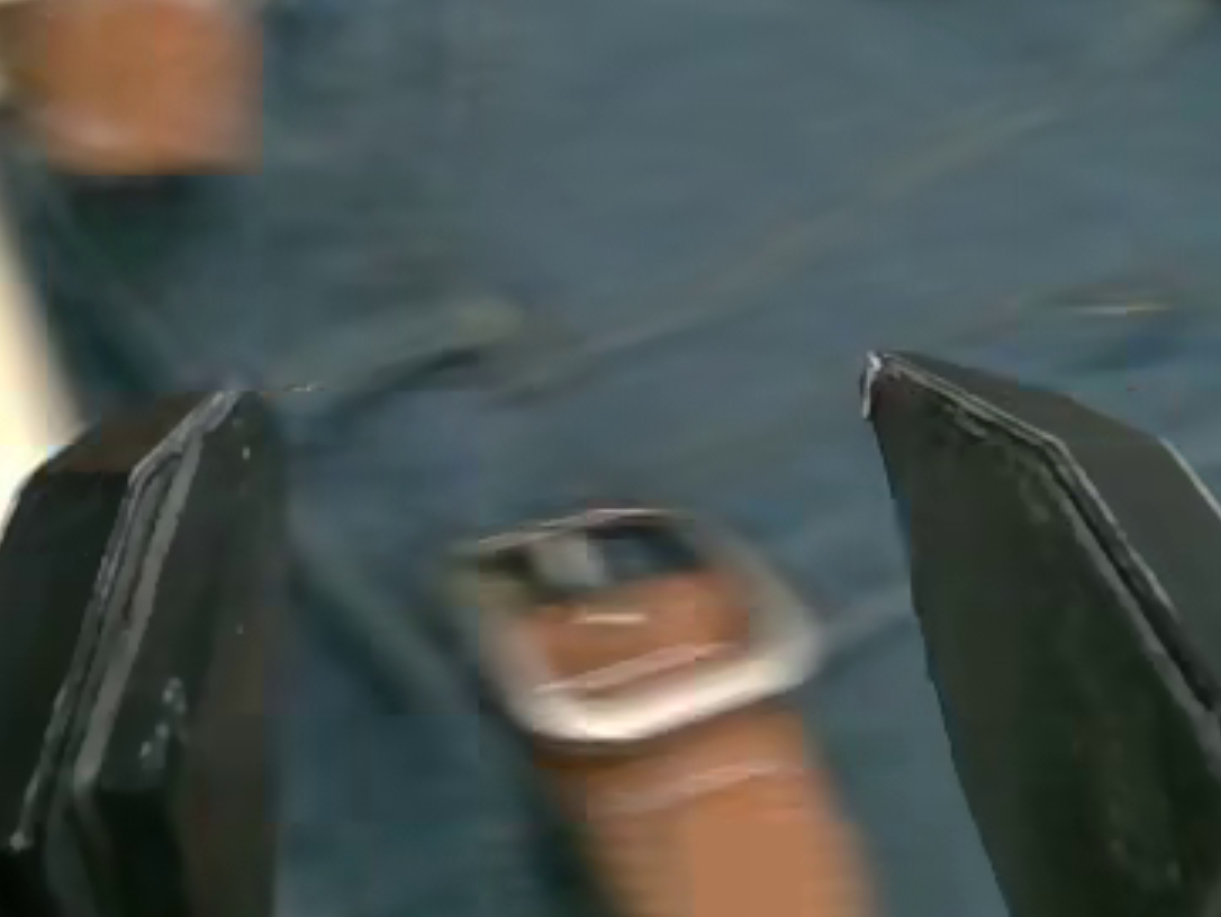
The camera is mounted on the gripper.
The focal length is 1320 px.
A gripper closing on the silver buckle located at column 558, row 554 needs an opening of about 44 millimeters.
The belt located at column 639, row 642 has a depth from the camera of 181 millimeters.
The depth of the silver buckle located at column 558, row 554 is 196 millimeters.
